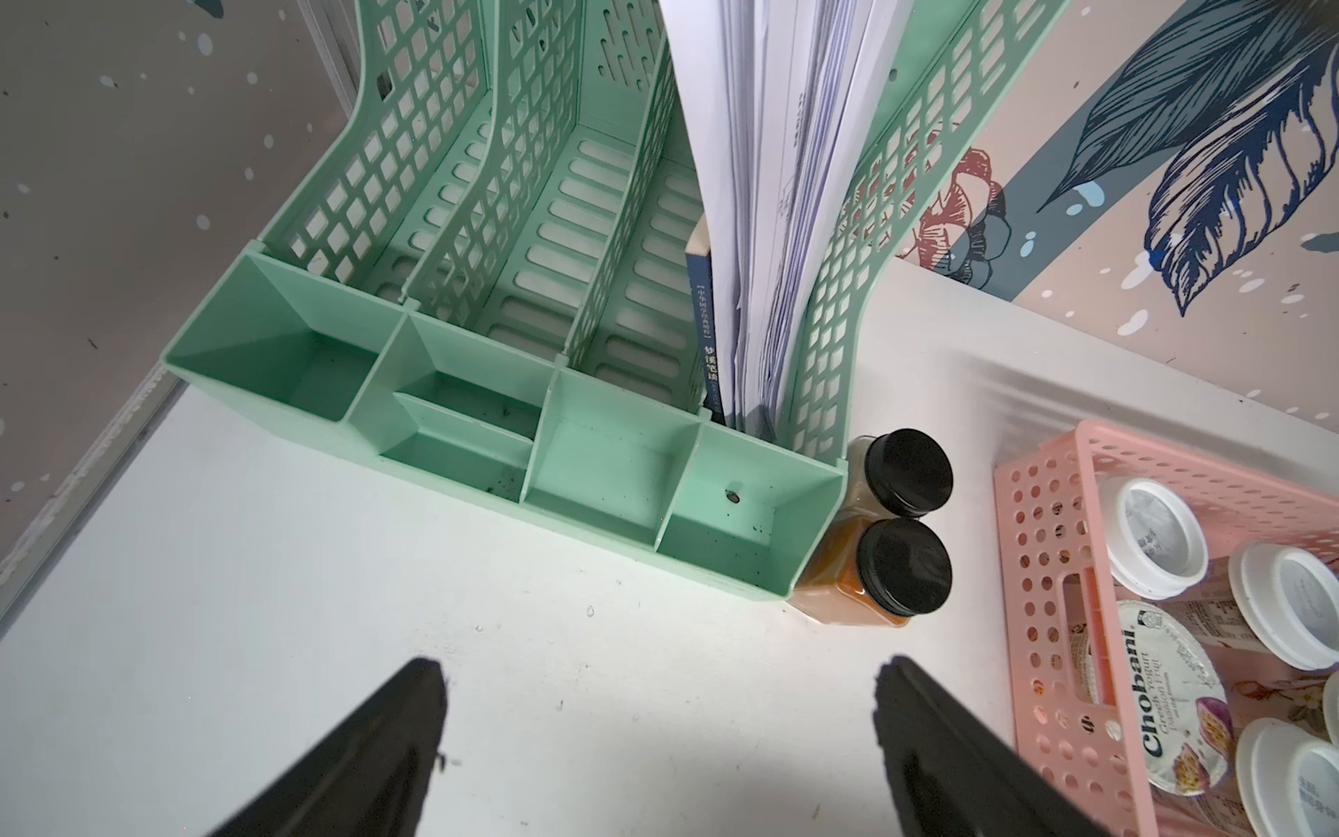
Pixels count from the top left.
Q1. Does the lid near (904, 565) come in narrower than 1 in? Yes or no?
A1. No.

Q2. In the image, is the lid up or down from the basket near (420, 333)?
A2. Down.

Q3. Relative to the Chobani cup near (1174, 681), tell me if the basket near (420, 333) is right or left in the image.
A3. Left.

Q4. Tell me: right or left, which way does the lid have to move to be centred across the width of the photo?
A4. Left.

Q5. Image-space vertical direction of the Chobani cup relative to the basket near (420, 333): up or down?
A5. Down.

